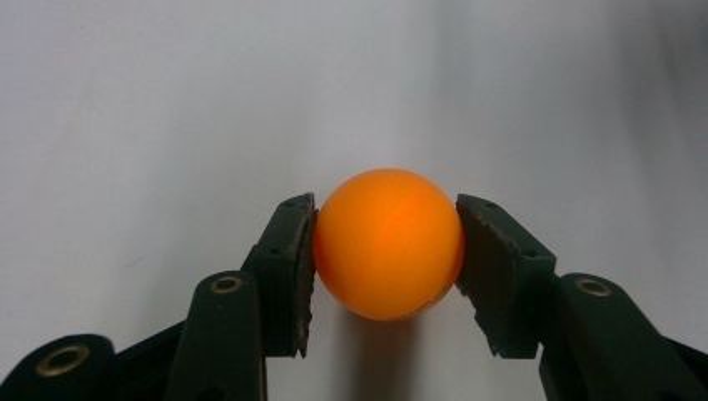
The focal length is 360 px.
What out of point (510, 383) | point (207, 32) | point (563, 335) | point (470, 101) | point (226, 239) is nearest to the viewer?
point (563, 335)

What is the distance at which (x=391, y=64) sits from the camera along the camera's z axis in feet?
0.559

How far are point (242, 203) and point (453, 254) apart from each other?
0.315 ft

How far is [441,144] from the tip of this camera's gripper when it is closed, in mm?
56

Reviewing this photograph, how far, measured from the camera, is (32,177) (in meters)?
0.155

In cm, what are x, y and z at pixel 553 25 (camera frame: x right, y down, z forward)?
(9.8, -8.5, 17.5)

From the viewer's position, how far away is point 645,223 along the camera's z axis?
0.134 metres

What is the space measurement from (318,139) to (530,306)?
0.369ft

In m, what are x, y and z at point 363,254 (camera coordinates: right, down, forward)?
(0.002, 0.011, 0.072)

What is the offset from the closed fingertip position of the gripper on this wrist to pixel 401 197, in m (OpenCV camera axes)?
(0.000, -0.007, -0.036)

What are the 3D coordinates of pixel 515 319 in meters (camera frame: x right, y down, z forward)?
(0.029, 0.022, 0.065)

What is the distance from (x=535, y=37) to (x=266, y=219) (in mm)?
152

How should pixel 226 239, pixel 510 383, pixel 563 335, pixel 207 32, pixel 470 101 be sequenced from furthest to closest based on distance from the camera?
1. pixel 207 32
2. pixel 470 101
3. pixel 226 239
4. pixel 510 383
5. pixel 563 335

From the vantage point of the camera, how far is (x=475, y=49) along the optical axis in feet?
0.564

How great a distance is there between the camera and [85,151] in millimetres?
159

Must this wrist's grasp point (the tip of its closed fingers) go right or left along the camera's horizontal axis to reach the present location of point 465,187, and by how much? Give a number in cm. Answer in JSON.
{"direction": "right", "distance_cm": 3.4}

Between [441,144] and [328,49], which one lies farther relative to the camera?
[328,49]

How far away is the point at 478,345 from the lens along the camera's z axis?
0.395 feet

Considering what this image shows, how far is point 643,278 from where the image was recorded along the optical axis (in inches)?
4.99

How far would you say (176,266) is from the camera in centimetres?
13.6

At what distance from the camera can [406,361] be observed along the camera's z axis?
12.0 centimetres

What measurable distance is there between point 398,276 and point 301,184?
0.280ft

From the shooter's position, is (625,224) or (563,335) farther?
(625,224)

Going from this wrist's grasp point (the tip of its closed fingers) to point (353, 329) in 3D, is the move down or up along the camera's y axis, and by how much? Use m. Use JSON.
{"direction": "down", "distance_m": 0.038}

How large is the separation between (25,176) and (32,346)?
74mm

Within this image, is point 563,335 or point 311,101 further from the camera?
point 311,101

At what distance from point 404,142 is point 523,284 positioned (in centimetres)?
9.8
